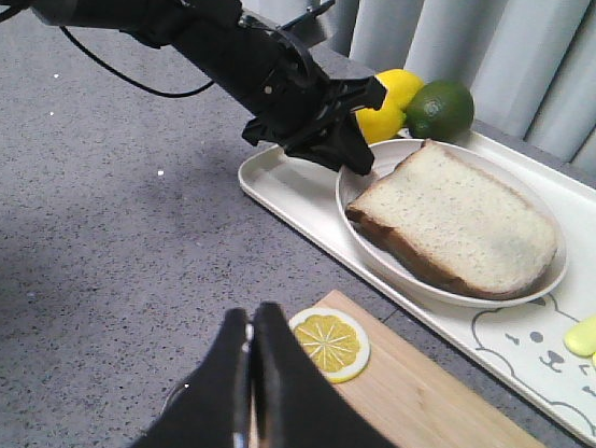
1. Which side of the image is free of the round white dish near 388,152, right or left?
left
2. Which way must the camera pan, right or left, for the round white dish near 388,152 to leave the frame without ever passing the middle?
left
